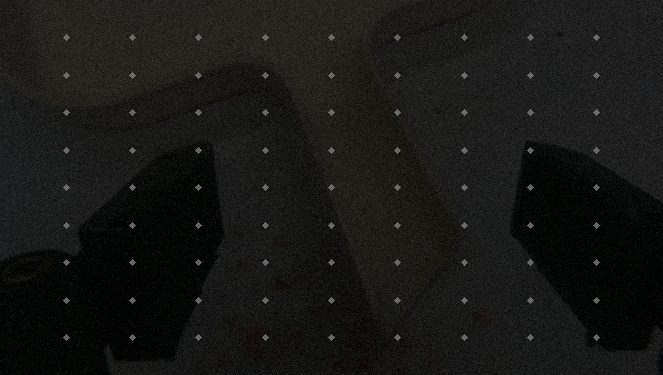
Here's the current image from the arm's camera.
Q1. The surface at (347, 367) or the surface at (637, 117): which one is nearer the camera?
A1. The surface at (347, 367) is closer to the camera.

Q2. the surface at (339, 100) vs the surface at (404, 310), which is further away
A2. The surface at (339, 100) is further.

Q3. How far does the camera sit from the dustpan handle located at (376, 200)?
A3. Somewhere near 13.4 cm.

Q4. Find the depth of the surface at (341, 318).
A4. It's 12.2 cm away.

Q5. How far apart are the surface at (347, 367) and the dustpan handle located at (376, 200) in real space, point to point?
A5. About 4.8 cm, straight-line.

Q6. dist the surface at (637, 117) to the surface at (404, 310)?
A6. approx 9.9 cm

